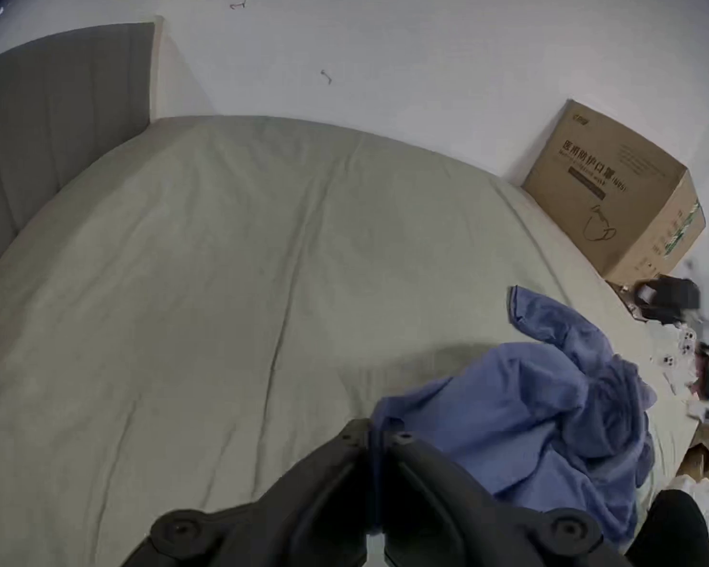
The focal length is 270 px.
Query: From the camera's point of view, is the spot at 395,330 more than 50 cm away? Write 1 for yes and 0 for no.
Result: 0
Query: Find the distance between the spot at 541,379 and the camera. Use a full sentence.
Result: The z-distance from the camera to the spot at 541,379 is 20.4 cm.
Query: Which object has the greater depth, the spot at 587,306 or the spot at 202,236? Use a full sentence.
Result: Of the pair the spot at 587,306 and the spot at 202,236, the one farther out is the spot at 587,306.
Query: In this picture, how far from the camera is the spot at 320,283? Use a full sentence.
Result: From the lens, the spot at 320,283 is about 29.7 cm away.
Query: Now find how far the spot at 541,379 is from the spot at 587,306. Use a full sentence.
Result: A straight line from the spot at 587,306 to the spot at 541,379 would be 41.6 cm long.
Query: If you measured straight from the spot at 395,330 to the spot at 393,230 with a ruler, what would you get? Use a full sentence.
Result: In the real scene, the spot at 395,330 and the spot at 393,230 are separated by 19.1 cm, point to point.
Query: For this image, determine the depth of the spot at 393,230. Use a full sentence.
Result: The spot at 393,230 is at a depth of 41.4 cm.
